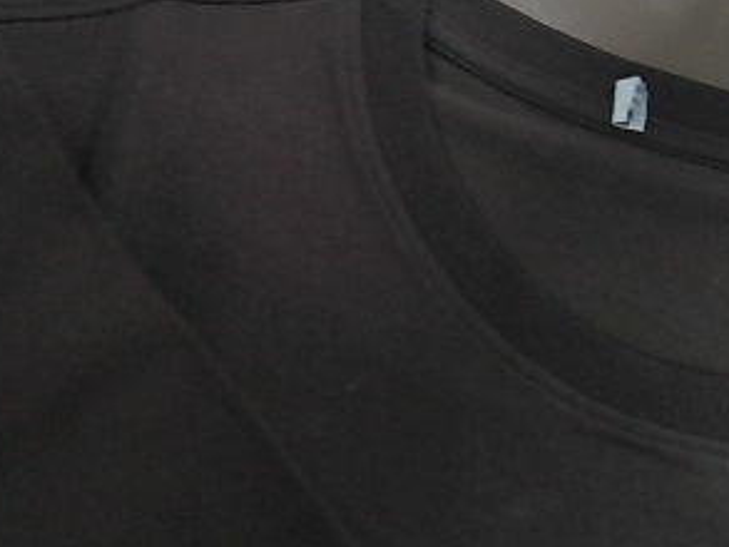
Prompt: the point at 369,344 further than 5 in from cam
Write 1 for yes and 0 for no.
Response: 1

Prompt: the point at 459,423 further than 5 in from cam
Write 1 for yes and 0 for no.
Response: 1

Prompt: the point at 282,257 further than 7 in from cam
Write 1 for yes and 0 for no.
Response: 1

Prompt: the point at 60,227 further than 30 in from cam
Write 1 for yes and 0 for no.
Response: 0

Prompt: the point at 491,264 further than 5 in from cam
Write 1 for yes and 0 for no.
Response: 1

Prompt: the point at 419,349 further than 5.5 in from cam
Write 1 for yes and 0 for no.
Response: 1

